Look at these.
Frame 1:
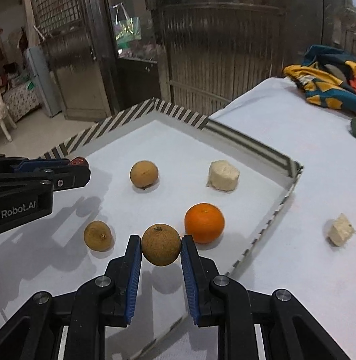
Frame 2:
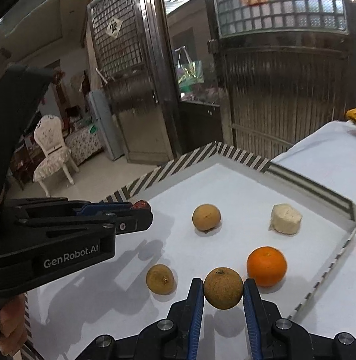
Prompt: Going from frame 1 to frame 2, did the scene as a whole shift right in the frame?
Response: Yes.

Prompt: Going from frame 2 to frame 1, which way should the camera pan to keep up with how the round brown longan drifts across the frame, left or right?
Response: Left.

